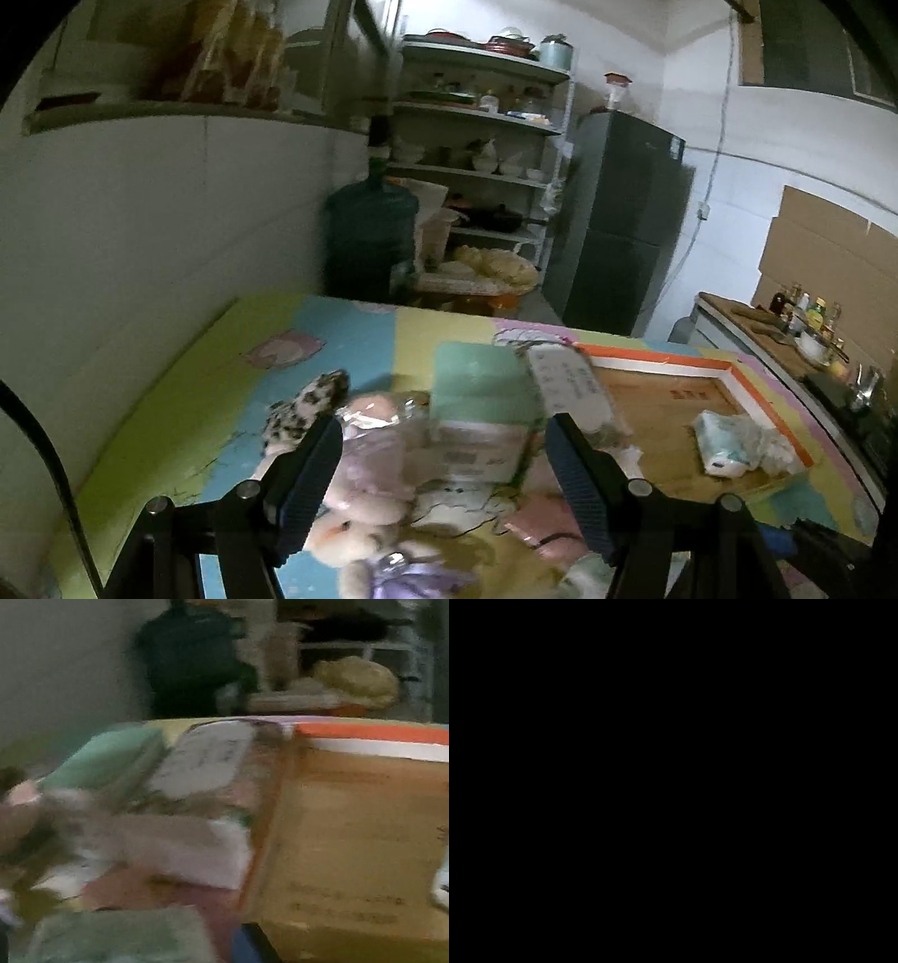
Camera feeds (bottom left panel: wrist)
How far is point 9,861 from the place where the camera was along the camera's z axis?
245 mm

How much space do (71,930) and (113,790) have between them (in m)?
0.109

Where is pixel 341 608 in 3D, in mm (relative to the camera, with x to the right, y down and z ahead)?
(696, -950, 1927)

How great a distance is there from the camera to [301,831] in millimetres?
268

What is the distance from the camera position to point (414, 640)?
176.2 cm

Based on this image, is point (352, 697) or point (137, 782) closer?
point (137, 782)

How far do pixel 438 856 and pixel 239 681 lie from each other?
0.912 metres

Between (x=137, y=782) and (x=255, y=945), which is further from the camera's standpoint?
(x=137, y=782)

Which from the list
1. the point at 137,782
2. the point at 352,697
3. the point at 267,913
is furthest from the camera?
the point at 352,697

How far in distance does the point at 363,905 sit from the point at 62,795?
0.668ft

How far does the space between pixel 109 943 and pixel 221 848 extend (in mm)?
86

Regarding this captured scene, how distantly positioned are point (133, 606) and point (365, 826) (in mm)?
981

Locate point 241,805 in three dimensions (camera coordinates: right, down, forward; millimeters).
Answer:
(9, 13, 213)

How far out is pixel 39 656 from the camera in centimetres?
63.4

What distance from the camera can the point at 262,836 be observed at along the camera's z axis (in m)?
0.219

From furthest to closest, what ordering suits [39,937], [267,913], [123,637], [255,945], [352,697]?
[352,697] → [123,637] → [267,913] → [39,937] → [255,945]

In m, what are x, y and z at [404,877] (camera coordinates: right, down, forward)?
(0.114, 0.054, 0.215)

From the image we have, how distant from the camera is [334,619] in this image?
178.8 cm

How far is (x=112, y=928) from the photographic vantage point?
0.148 metres

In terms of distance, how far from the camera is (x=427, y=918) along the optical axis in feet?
0.614

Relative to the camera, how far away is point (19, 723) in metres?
0.582

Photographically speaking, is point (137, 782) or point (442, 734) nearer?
point (137, 782)

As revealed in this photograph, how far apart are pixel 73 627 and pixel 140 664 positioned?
1.005ft
